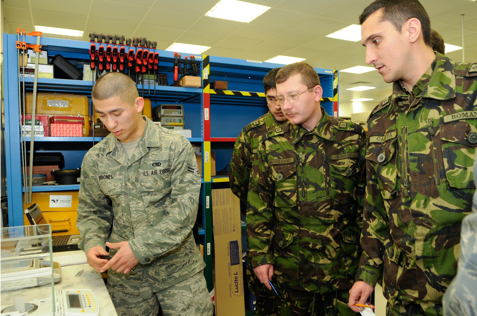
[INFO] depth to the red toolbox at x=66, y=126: 208 cm
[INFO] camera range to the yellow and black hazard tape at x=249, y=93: 248 cm
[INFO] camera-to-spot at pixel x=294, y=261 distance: 160 cm
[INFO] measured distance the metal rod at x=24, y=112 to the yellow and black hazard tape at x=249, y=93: 119 cm
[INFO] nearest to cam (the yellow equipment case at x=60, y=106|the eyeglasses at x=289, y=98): the eyeglasses
